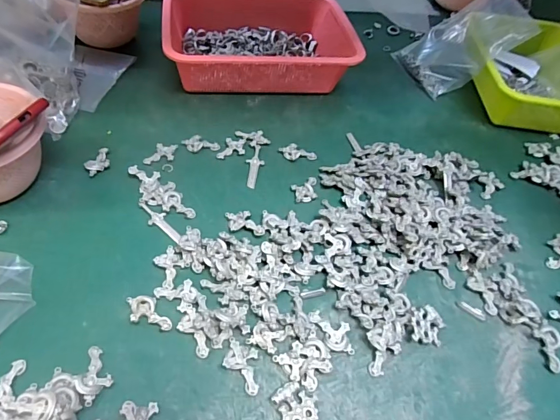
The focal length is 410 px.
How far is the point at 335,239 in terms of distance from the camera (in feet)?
1.56

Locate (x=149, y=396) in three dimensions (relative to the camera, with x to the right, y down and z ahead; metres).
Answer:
(-0.114, 0.162, 0.348)

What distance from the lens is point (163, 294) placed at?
40.6 cm

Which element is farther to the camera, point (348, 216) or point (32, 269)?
point (348, 216)

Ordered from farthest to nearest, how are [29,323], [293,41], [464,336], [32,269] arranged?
1. [293,41]
2. [464,336]
3. [32,269]
4. [29,323]

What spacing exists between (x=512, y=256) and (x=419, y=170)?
14.8 cm

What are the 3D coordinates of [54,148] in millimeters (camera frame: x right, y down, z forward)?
(-302, -82, 508)

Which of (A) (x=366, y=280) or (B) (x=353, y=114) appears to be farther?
(B) (x=353, y=114)

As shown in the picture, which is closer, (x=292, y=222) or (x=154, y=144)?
(x=292, y=222)

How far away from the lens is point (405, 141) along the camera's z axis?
0.65 metres

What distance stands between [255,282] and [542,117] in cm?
56.2

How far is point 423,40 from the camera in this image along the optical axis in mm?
785

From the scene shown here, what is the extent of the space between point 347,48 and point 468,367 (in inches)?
19.11

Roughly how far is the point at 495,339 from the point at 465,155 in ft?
0.94

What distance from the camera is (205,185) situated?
51.8 cm

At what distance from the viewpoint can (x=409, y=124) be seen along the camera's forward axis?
0.67m

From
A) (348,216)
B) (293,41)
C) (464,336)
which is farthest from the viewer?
(293,41)

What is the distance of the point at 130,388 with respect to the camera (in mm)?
348

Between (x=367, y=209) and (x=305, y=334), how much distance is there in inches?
7.53

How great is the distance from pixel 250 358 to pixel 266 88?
0.44m

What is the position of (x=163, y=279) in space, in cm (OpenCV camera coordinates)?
(-12.2, 7.2, 41.5)

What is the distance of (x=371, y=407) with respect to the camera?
1.248ft

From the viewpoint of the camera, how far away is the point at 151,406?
0.34 m
